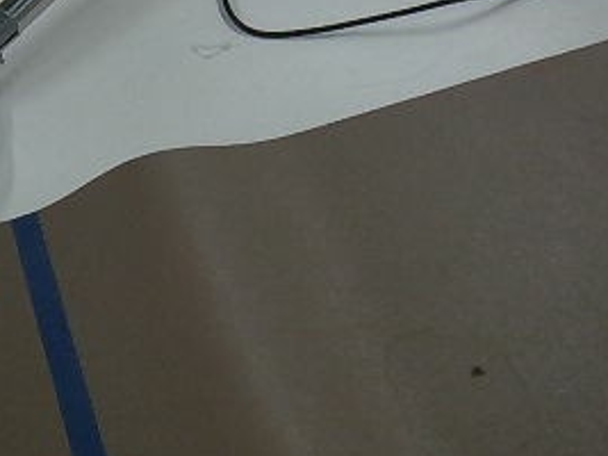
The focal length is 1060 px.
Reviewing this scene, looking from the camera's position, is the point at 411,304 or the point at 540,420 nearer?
the point at 540,420

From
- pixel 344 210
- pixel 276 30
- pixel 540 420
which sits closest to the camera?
pixel 540 420

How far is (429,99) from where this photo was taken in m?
0.41

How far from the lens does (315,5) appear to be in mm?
605

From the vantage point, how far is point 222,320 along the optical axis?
34.4 centimetres

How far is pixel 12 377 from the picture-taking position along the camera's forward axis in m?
0.33

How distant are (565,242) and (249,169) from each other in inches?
4.36

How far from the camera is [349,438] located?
12.46 inches

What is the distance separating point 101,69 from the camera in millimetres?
577

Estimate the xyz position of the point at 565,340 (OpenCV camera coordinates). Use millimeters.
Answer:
(81, 35, 338)

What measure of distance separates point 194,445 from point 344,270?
0.266 ft

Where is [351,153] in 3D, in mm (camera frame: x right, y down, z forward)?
(17, -26, 390)

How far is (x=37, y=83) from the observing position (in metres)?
0.57

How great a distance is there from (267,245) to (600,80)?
0.465 feet

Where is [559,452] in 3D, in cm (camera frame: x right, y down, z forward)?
(7.3, 6.5, 31.4)

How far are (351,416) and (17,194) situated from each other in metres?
0.26

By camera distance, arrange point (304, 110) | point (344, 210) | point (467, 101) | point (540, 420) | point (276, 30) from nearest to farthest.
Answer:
point (540, 420)
point (344, 210)
point (467, 101)
point (304, 110)
point (276, 30)

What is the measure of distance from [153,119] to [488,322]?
26.4 centimetres

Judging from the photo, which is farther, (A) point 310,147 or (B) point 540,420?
(A) point 310,147

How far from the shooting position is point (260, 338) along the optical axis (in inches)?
13.36

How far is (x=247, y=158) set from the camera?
387 mm

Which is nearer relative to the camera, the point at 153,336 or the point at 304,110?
the point at 153,336

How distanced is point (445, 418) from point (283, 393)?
0.05 metres
